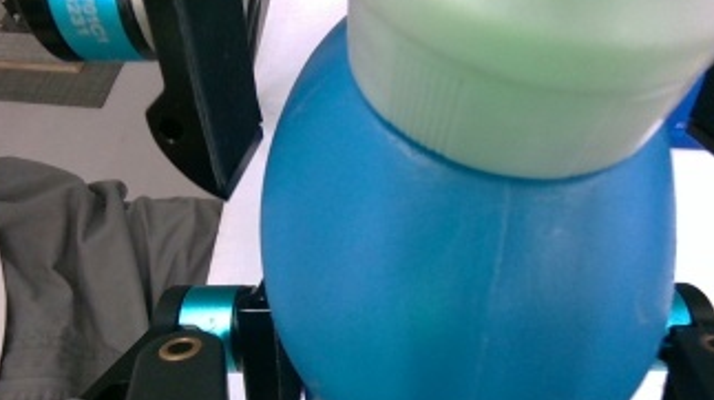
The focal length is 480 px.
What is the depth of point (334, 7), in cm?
47.1
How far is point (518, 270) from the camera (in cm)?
4.5
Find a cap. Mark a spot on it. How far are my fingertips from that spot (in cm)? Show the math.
Where the fingertips would meet: at (406, 259), depth ≈ 11.2 cm
Cap: at (551, 56), depth ≈ 3.3 cm
Forward = object depth - fingertip depth = 3.3 - 11.2 = -7.9 cm
Right of the fingertips ≈ 0.4 cm
Down from the fingertips ≈ -1.9 cm
Total distance = √(forward² + right² + down²) = √((-7.9)² + 0.4² + (-1.9)²) = 8.1 cm
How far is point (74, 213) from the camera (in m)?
0.352
